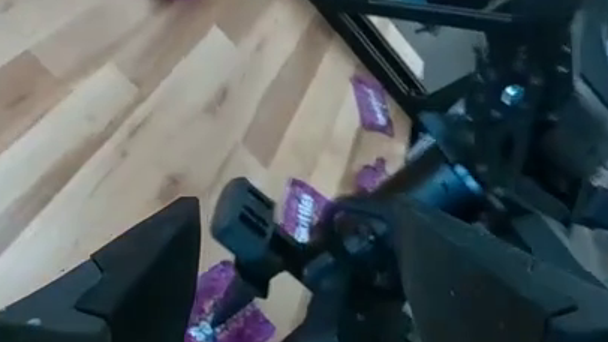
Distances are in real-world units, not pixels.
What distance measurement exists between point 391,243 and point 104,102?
0.242m

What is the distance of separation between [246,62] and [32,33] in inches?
8.93

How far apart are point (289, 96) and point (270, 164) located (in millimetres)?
103

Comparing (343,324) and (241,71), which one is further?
(241,71)

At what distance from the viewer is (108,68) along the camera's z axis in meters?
0.382

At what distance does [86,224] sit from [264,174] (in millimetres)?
188

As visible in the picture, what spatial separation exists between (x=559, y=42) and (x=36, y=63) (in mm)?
337

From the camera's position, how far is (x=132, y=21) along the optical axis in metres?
0.419

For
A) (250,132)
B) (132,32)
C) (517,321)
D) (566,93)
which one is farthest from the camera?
(250,132)

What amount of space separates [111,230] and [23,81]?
0.404 feet

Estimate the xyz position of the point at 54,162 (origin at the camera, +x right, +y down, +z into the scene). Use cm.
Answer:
(-17.4, -0.5, 32.3)

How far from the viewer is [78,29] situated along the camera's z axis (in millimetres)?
373

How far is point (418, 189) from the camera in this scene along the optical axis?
28.1cm

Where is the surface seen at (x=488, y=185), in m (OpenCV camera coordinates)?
(0.092, 0.007, 0.253)

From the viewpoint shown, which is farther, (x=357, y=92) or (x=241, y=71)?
(x=357, y=92)

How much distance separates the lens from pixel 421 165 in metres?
0.287

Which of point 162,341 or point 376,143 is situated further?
point 376,143

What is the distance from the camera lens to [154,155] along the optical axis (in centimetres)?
38.7

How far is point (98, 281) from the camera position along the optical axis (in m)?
0.065

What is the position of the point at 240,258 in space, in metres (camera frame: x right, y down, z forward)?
(-0.040, 0.054, 0.301)

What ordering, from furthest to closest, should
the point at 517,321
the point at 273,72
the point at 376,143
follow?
the point at 376,143 → the point at 273,72 → the point at 517,321

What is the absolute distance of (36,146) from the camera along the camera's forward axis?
0.316m

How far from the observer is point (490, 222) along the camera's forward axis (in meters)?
0.260
